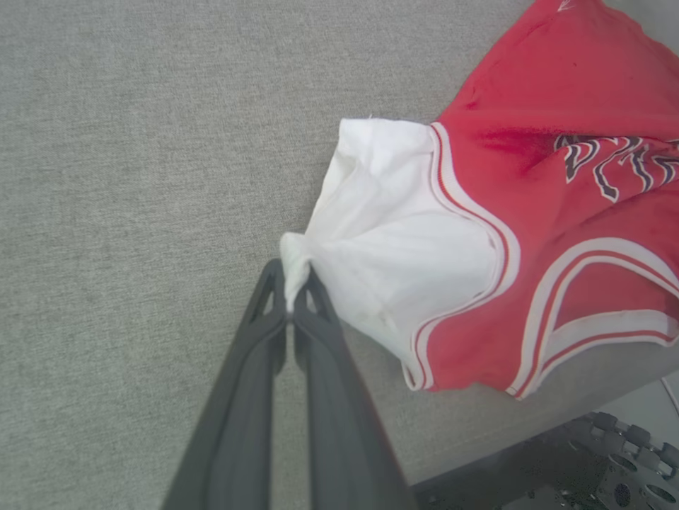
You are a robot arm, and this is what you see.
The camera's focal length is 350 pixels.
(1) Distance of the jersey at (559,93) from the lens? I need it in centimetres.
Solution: around 25.6 cm
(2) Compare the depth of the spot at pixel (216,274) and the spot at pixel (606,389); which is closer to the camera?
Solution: the spot at pixel (216,274)
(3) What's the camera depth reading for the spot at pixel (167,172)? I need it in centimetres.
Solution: around 17.0 cm
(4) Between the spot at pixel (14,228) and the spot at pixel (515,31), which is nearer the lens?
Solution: the spot at pixel (14,228)
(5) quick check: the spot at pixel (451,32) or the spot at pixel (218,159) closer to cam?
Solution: the spot at pixel (218,159)
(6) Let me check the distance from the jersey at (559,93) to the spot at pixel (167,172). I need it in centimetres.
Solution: around 27.2 cm
